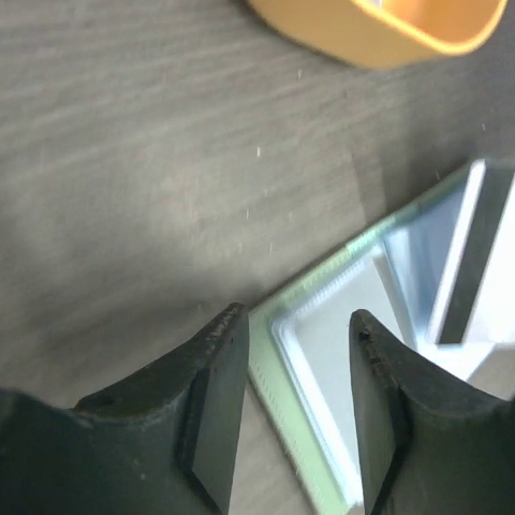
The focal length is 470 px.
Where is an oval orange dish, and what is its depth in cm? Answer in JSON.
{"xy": [391, 34], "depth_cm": 13.6}
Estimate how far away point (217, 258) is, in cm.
15.3
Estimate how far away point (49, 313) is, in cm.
12.4
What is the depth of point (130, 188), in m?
0.133
